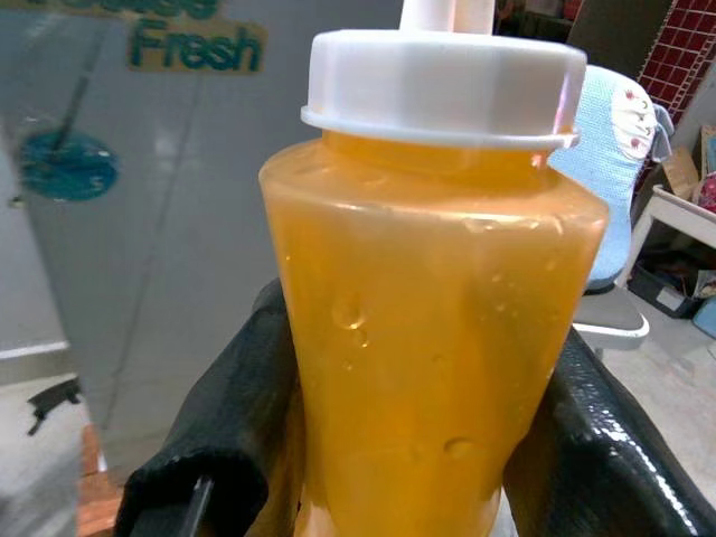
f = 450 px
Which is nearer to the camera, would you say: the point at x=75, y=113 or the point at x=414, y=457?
The point at x=414, y=457 sits closer.
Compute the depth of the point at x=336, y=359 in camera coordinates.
Roughly 2.4 inches from the viewpoint.
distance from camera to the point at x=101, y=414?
About 23.2 inches from the camera.
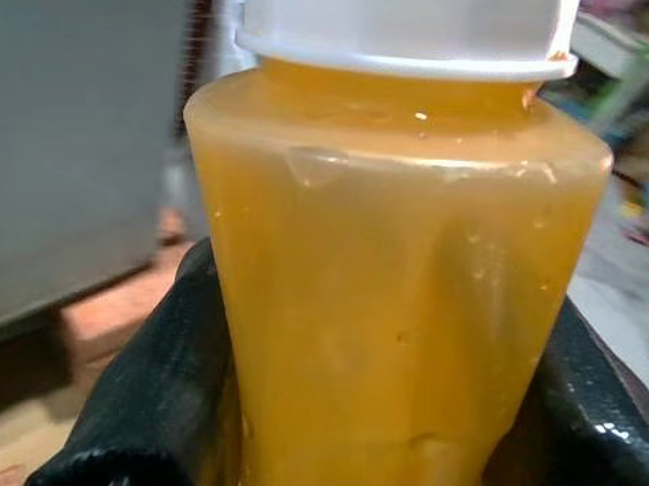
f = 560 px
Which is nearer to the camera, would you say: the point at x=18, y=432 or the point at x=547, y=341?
The point at x=547, y=341 sits closer.
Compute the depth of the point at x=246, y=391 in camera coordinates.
Roughly 2.5 inches from the viewpoint.
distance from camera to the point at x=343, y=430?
About 2.4 inches from the camera.
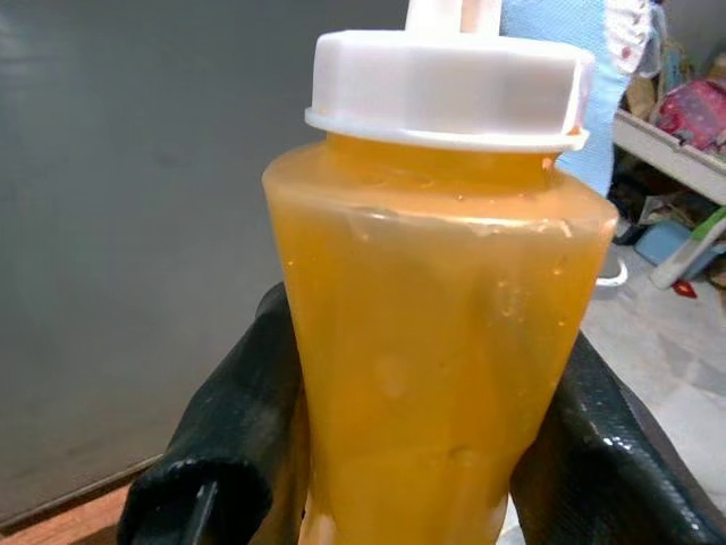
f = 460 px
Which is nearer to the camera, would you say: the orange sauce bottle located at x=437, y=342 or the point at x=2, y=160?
The orange sauce bottle located at x=437, y=342 sits closer.
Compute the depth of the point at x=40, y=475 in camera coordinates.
Roughly 18.6 inches from the viewpoint.
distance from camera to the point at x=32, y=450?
About 17.3 inches from the camera.
